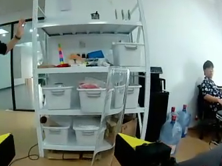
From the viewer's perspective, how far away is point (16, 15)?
102.65 inches

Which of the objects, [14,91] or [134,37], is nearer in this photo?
[134,37]

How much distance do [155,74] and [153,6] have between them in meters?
1.04

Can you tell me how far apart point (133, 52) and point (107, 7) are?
0.87 m

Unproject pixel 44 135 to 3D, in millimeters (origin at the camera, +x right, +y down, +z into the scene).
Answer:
(-695, 587, 1328)

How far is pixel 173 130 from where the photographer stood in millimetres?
1364

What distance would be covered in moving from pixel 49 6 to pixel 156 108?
1.92 metres

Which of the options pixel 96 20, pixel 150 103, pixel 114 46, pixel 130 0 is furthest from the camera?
pixel 130 0

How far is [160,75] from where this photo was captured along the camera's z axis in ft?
6.47

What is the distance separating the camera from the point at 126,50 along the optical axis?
1.36 meters

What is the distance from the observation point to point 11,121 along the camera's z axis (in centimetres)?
217.3

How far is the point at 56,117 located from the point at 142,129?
3.295ft

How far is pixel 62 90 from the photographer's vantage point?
1266mm

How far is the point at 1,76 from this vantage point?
2.75 meters

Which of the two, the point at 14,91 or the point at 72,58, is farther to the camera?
the point at 14,91

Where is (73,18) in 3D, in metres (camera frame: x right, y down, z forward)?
(-0.452, -0.878, 1.701)

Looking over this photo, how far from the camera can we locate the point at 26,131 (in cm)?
185.0

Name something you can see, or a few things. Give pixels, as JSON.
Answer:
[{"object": "test tube", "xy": [107, 124]}]
